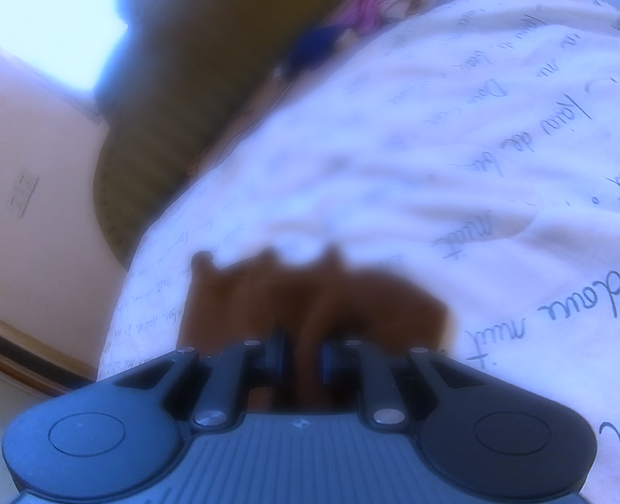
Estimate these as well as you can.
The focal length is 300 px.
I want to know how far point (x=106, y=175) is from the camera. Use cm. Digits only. 83.6
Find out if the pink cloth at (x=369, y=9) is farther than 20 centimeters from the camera yes
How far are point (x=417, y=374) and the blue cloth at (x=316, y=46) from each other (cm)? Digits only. 84.1
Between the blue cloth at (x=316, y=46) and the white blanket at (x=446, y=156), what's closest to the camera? white blanket
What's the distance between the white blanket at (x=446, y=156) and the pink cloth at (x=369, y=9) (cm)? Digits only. 67.1
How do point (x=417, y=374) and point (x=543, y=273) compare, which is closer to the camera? point (x=417, y=374)
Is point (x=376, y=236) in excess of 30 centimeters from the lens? no
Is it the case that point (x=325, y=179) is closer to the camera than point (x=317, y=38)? yes
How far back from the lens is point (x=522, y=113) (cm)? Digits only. 16.1
